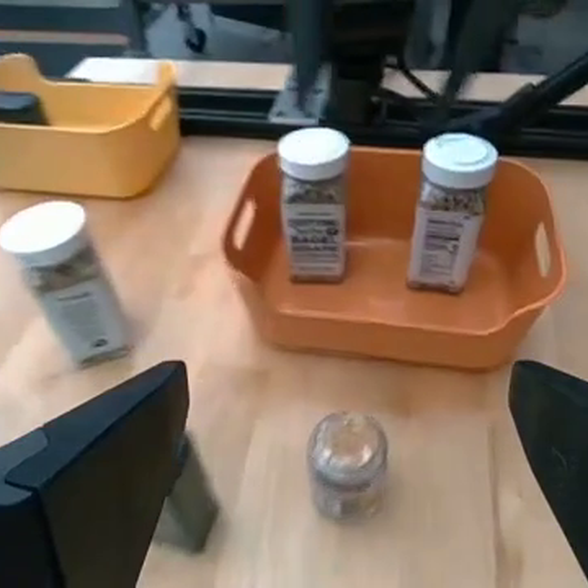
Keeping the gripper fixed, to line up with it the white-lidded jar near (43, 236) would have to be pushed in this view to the right.
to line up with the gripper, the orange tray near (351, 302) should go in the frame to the left.
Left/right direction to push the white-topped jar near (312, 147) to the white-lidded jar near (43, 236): left.
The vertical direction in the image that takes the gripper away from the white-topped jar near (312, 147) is down.
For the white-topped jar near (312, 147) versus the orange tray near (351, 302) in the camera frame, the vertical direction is up.
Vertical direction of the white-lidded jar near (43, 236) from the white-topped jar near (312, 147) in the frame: down
